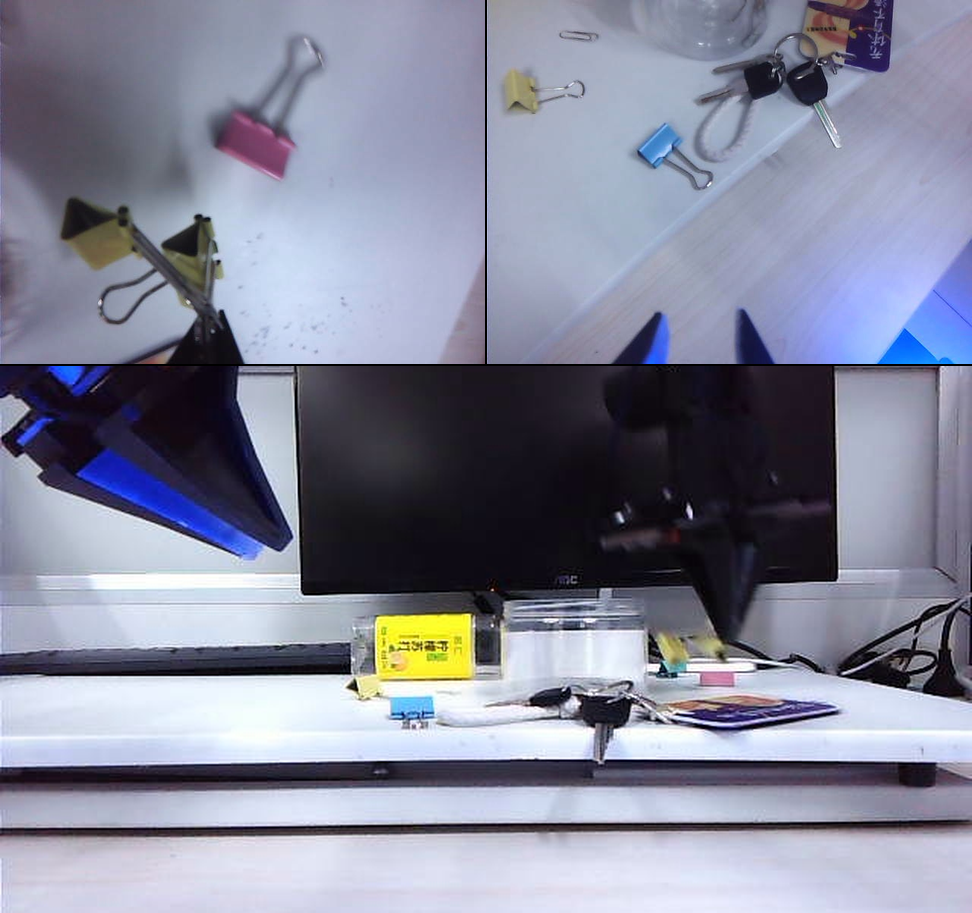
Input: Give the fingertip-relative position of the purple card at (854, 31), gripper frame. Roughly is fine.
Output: right 10 cm; up 5 cm; forward 22 cm
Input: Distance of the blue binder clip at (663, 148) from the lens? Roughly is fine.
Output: ~21 cm
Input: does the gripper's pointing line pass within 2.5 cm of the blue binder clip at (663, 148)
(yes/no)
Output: no
